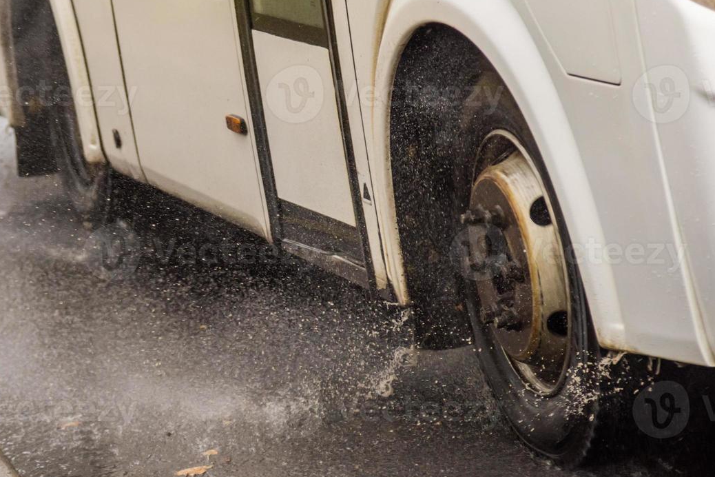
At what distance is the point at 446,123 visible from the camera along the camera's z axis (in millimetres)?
7510

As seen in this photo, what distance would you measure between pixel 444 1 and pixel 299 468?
1.95 metres

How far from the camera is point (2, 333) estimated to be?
11.2 meters

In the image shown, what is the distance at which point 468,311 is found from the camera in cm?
800

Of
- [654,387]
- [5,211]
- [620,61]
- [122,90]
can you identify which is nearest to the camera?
[620,61]

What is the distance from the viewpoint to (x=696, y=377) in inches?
304

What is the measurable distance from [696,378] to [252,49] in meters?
1.94

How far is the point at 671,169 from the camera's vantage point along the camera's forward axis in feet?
17.7

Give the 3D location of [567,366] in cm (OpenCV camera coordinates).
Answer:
(54, 33, 691)

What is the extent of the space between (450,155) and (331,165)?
0.74 metres

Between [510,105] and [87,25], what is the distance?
16.2 feet

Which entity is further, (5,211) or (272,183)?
(5,211)

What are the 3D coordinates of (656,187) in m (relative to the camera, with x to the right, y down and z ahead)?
(0.61, -0.10, 5.47)

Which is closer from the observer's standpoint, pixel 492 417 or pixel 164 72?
pixel 492 417

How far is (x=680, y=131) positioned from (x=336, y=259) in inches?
133

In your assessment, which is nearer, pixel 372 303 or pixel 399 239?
pixel 399 239

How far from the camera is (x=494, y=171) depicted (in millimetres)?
6989

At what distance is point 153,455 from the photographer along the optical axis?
8.46 meters

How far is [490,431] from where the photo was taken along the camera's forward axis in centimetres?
812

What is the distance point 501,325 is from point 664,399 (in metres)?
0.52

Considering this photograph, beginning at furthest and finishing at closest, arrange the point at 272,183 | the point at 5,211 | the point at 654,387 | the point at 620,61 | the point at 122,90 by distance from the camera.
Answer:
the point at 5,211, the point at 122,90, the point at 272,183, the point at 654,387, the point at 620,61

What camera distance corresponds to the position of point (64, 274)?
12.5m

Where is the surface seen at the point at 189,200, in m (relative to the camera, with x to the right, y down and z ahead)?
(-0.67, -0.15, 10.64)
